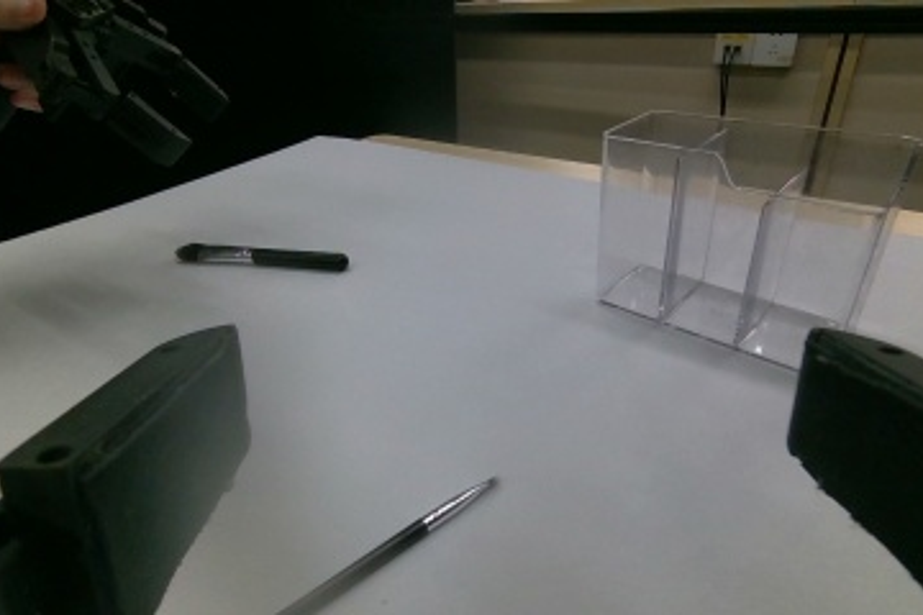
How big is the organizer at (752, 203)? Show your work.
True span ≈ 12.6 cm
Opposite edges: (601, 225), (879, 255)
Apparent span = √((879 − 601)² + (255 − 225)²) = 280 px
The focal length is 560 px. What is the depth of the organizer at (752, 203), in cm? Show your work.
Distance = focal length × true span ÷ apparent span = 560 × 12.6 ÷ 280 = 25.2 cm
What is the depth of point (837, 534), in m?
0.194
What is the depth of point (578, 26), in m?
1.151
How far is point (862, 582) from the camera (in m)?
0.179
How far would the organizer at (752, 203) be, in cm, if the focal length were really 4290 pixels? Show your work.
Distance = focal length × true span ÷ apparent span = 4290 × 12.6 ÷ 280 = 193.1 cm
